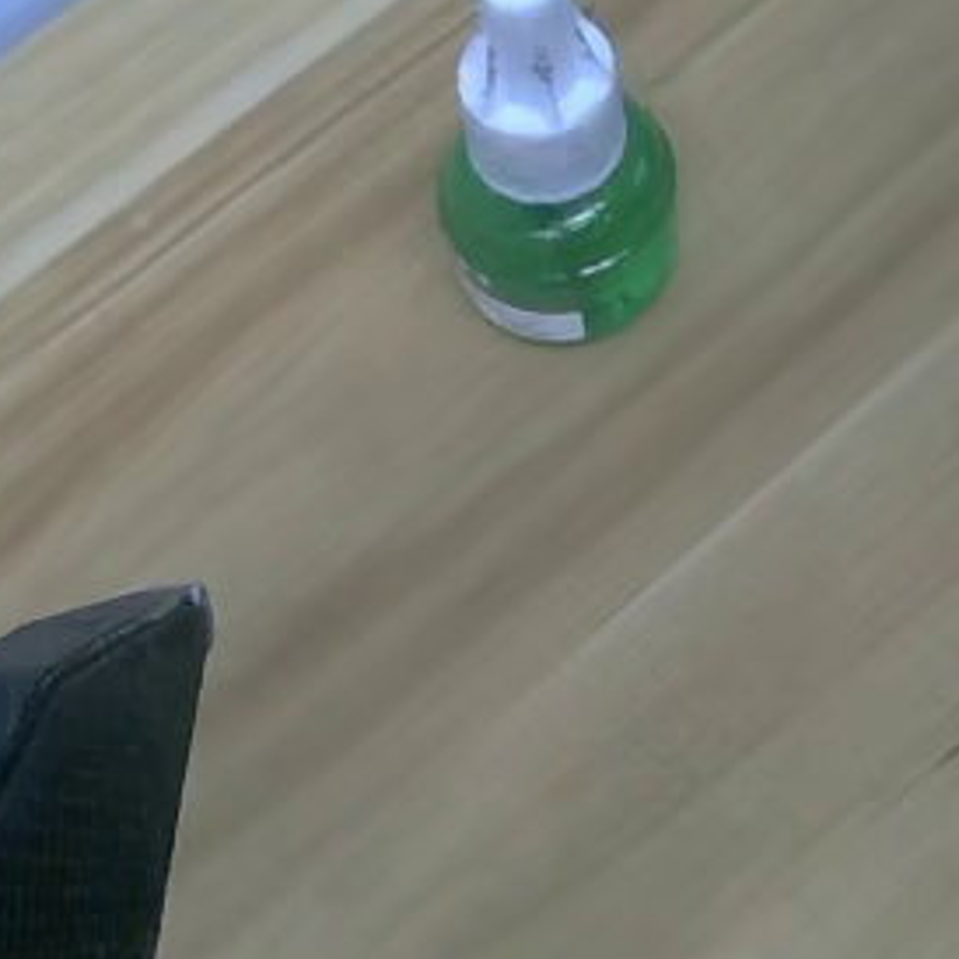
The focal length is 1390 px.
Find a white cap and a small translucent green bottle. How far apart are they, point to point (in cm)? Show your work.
White cap: at (540, 85), depth ≈ 21.8 cm
Small translucent green bottle: at (554, 190), depth ≈ 23.2 cm
Offset across the image ≈ 1.3 cm
Depth offset = 23.2 - 21.8 = 1.4 cm
Distance = √(offset across the image² + depth offset²) = √(1.3² + 1.4²) = 1.9 cm
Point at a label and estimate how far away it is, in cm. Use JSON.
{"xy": [540, 327], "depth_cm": 26.1}
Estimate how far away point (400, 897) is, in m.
0.241
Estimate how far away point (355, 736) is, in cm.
25.2
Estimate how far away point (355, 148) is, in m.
0.302
